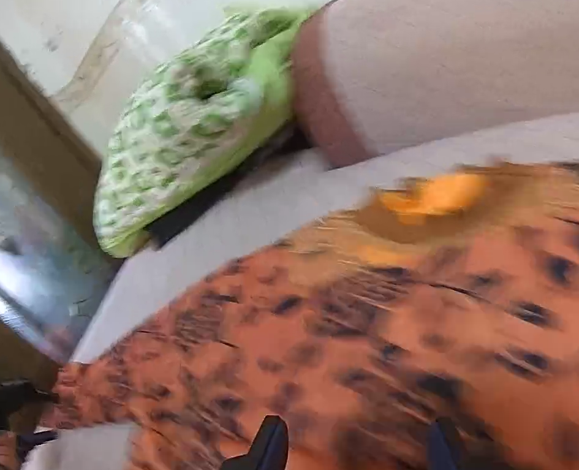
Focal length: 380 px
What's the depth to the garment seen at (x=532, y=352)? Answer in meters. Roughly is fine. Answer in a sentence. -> Relative to the camera, the garment seen at (x=532, y=352) sits at a depth of 0.15 meters.
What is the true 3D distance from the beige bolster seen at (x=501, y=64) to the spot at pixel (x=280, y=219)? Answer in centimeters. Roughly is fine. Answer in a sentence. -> The beige bolster seen at (x=501, y=64) and the spot at pixel (x=280, y=219) sit about 31 centimeters from each other.
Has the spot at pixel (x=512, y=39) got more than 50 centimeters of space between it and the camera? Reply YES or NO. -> NO
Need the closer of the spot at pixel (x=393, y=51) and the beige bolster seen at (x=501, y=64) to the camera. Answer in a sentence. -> Of the spot at pixel (x=393, y=51) and the beige bolster seen at (x=501, y=64), the camera is closer to the beige bolster seen at (x=501, y=64).
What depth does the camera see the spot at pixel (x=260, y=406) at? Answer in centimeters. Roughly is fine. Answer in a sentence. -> From the lens, the spot at pixel (x=260, y=406) is about 23 centimeters away.
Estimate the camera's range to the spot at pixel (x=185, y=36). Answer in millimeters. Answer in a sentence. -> Relative to the camera, the spot at pixel (x=185, y=36) sits at a depth of 790 millimeters.
